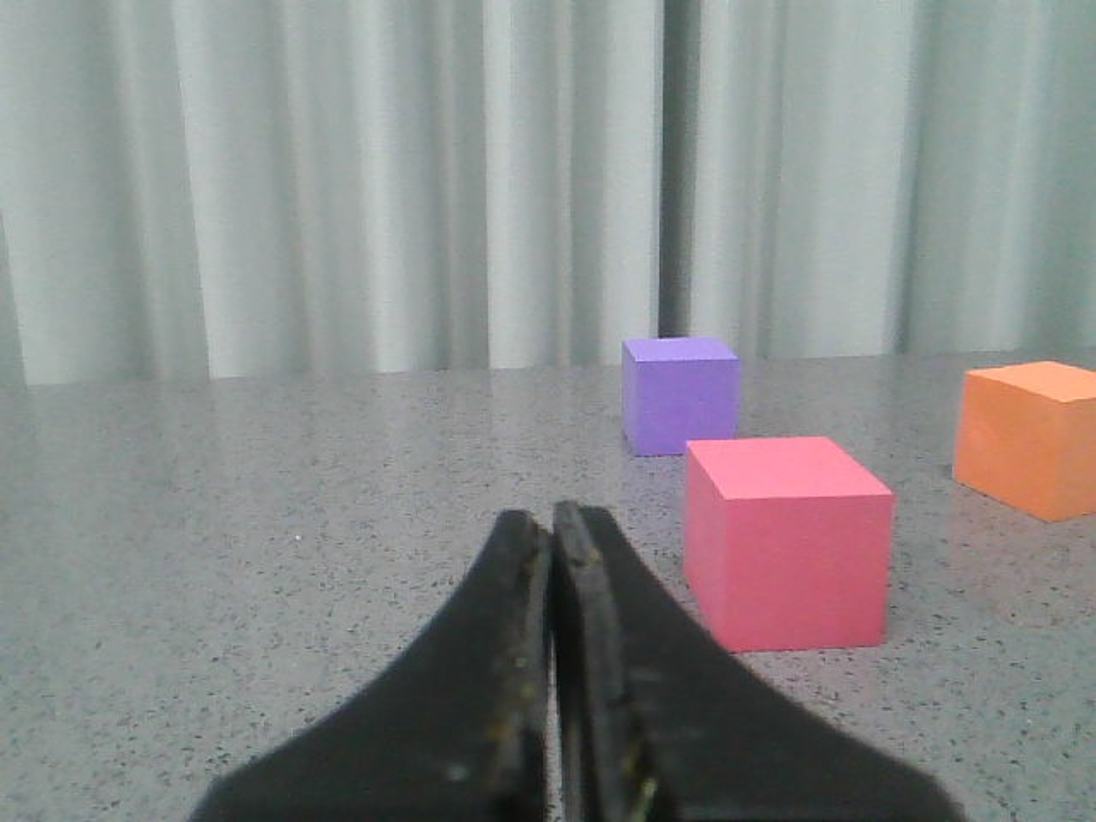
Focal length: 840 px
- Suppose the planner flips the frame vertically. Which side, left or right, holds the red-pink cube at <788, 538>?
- right
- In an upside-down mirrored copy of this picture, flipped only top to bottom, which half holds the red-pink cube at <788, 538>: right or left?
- right
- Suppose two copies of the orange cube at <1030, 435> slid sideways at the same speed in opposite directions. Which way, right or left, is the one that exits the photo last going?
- left
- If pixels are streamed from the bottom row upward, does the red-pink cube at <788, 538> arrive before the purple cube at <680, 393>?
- yes
